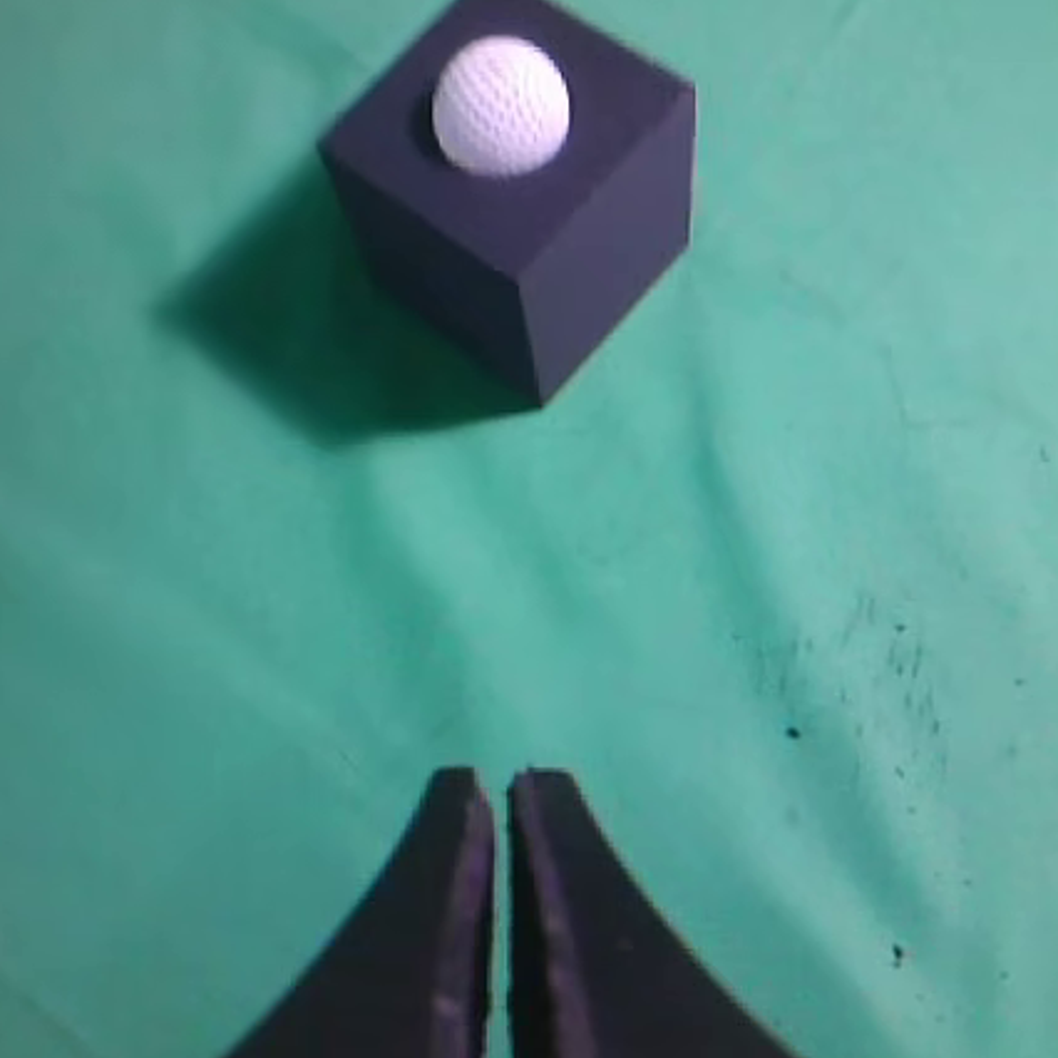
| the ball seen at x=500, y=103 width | 4 centimetres. |
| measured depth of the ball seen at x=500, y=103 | 35 centimetres. |
